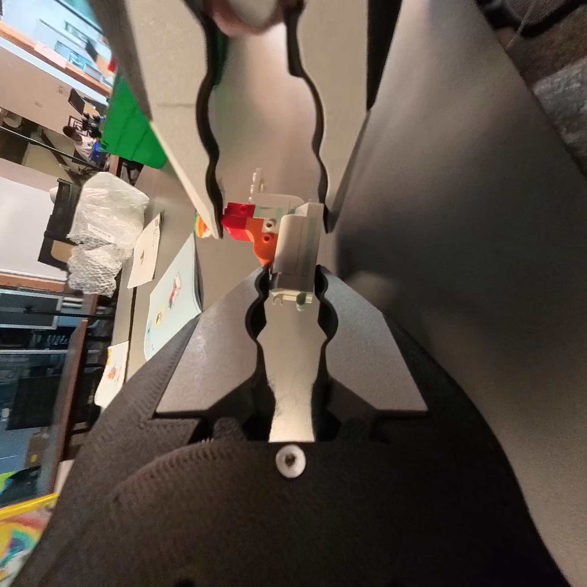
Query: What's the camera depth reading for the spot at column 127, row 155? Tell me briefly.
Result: 48.6 centimetres or so.
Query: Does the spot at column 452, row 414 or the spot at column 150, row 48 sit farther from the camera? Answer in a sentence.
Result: The spot at column 150, row 48 is further.
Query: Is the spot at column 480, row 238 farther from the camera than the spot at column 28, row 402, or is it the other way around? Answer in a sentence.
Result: The spot at column 28, row 402 sits farther back.
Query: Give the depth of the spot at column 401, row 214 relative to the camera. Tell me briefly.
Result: Maybe 13.1 centimetres.
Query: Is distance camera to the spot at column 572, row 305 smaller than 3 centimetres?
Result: no
